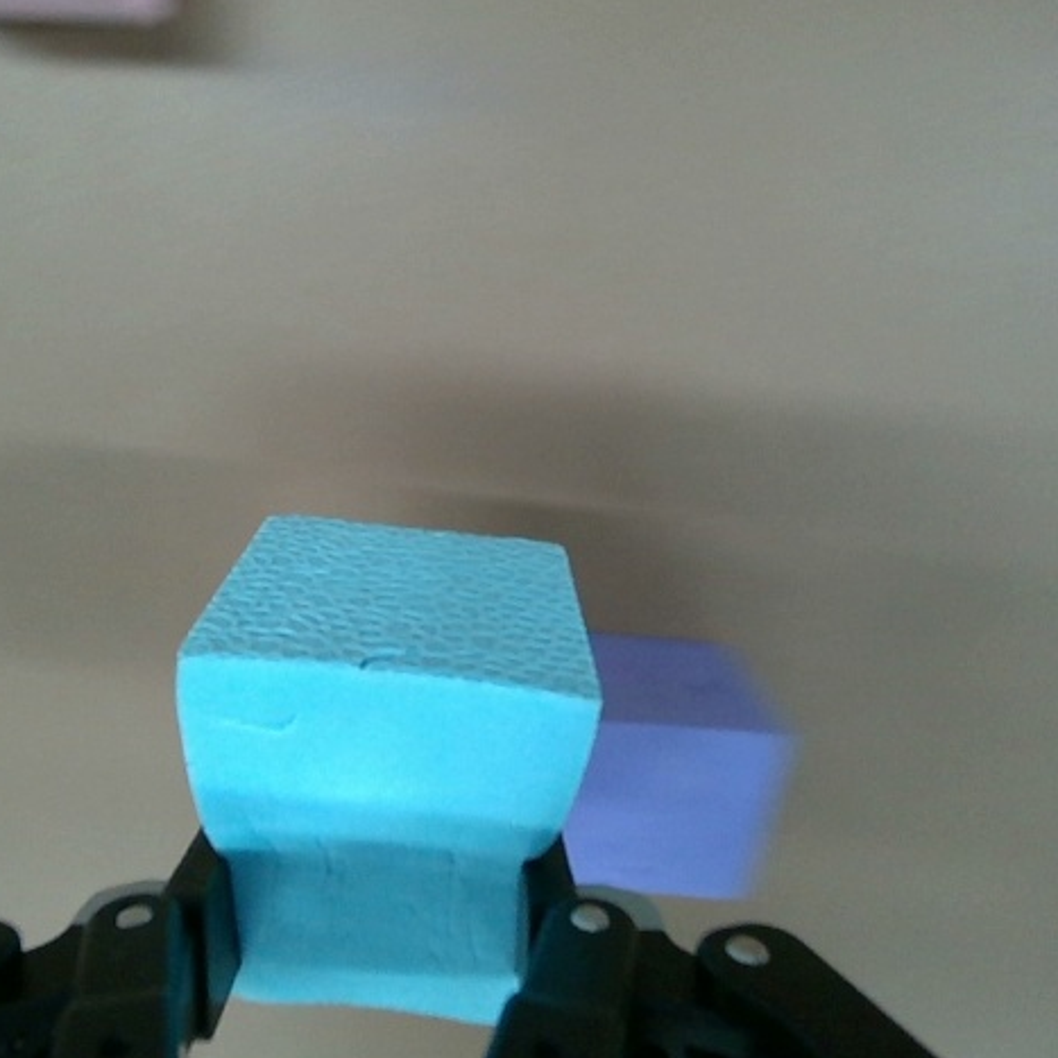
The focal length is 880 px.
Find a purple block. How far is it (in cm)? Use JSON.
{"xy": [692, 760], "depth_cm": 25.3}
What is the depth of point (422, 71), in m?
0.247
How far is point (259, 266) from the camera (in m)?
0.264
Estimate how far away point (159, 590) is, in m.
0.297
